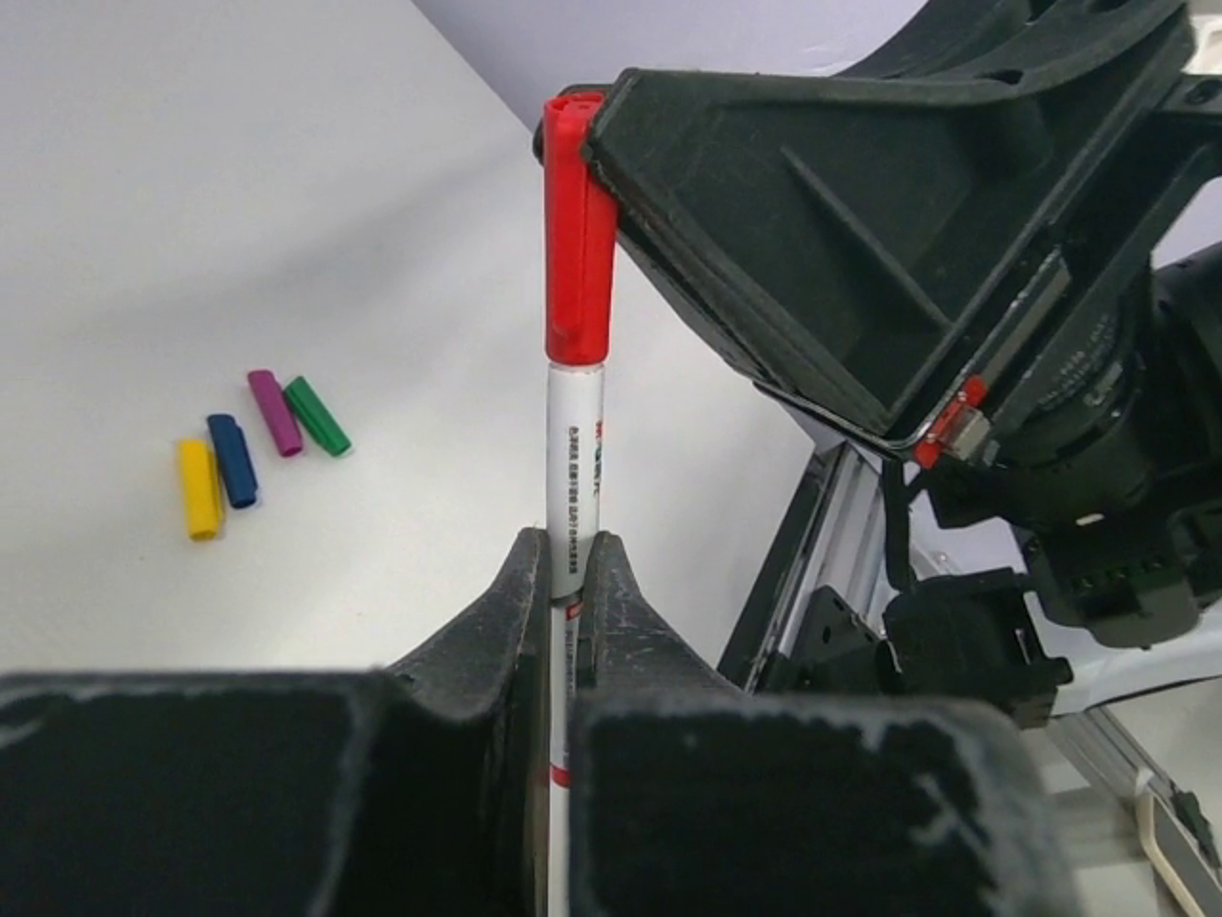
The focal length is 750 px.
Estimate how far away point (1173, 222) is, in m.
0.146
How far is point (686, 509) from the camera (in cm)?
50.2
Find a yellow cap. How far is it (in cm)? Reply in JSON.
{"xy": [197, 463], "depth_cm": 30.4}
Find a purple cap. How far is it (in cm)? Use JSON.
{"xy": [287, 434], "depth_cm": 33.7}
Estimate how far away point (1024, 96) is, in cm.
13.0
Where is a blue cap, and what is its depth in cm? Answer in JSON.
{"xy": [235, 463], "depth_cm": 31.5}
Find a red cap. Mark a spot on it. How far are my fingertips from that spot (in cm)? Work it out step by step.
Where the fingertips would meet: at (615, 558), depth ≈ 14.9 cm
Red cap: at (579, 211), depth ≈ 11.2 cm
Forward = object depth - fingertip depth = 11.2 - 14.9 = -3.7 cm
Right of the fingertips ≈ -0.6 cm
Down from the fingertips ≈ -5.7 cm
Distance = √(forward² + right² + down²) = √((-3.7)² + (-0.6)² + (-5.7)²) = 6.8 cm
